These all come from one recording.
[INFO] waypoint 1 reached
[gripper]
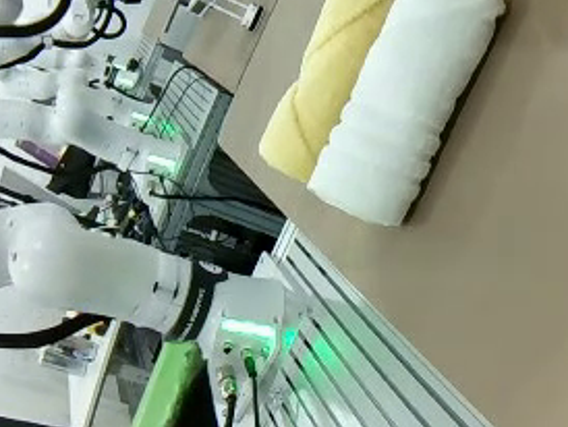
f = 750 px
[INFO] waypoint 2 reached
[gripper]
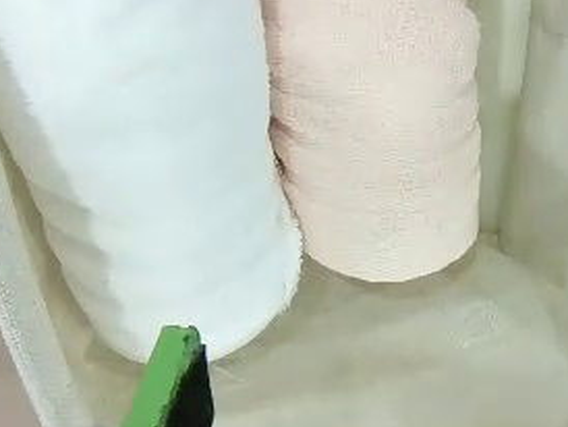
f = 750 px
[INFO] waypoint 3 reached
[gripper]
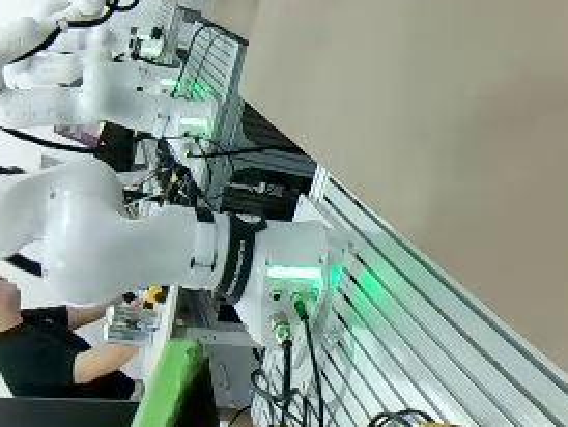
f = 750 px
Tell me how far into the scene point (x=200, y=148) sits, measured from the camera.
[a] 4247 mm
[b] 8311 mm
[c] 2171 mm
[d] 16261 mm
[c]
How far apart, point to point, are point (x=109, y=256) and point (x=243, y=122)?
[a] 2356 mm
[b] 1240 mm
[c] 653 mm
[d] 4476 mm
[b]
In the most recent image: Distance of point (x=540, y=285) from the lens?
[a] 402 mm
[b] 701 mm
[a]
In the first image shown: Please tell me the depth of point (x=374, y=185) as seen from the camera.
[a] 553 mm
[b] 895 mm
[a]
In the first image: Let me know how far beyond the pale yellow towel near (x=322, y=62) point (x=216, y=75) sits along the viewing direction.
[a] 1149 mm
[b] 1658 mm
[b]
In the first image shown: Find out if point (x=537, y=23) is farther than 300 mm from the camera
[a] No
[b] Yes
[b]
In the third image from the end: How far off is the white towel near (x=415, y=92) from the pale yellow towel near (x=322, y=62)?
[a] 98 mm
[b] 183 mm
[b]
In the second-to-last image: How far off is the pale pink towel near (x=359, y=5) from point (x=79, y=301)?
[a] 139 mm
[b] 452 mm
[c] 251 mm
[a]
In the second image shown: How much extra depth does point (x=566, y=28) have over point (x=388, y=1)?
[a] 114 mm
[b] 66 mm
[b]
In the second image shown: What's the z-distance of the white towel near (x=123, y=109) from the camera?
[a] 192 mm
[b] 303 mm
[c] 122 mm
[a]
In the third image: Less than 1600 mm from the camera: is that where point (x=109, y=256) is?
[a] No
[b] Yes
[b]
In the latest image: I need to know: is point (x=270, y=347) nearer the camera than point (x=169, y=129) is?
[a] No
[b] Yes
[b]
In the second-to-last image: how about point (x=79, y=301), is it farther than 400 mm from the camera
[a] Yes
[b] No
[b]
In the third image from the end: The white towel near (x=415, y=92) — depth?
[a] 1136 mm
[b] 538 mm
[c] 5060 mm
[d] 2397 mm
[b]
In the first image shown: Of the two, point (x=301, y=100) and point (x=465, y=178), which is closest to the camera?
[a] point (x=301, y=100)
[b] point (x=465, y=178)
[b]
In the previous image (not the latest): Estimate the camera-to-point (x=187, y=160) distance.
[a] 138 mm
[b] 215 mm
[b]
